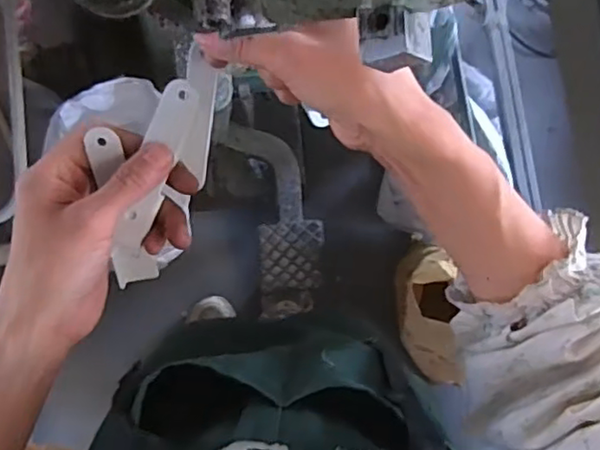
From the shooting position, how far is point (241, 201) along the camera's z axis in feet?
4.239

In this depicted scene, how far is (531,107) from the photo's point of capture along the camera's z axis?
1.338 meters

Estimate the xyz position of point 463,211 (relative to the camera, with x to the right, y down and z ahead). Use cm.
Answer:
(8.4, -0.7, 31.9)

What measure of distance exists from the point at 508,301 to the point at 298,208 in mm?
955

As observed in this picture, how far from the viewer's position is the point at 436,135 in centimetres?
29.6

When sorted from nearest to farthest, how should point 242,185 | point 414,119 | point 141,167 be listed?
1. point 414,119
2. point 141,167
3. point 242,185

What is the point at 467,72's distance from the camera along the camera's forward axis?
1416mm

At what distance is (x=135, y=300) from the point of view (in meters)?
1.365

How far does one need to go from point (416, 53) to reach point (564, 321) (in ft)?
0.551

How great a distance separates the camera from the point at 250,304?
53.41 inches

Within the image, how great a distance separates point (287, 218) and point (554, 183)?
57.0cm

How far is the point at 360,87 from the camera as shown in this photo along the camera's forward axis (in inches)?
11.55

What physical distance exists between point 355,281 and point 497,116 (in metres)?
0.488

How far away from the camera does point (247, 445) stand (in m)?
0.338

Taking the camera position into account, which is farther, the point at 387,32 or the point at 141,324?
the point at 141,324

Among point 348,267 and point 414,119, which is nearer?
point 414,119

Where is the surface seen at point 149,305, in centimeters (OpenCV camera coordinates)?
(-33.3, 17.9, 137.4)

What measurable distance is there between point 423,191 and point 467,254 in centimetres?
4.3

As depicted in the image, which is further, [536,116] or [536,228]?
[536,116]

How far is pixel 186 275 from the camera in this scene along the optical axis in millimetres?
1364

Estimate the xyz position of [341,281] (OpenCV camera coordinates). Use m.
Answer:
(0.096, 0.132, 1.442)

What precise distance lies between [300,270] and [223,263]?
17.9cm

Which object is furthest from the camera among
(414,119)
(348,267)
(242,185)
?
(348,267)
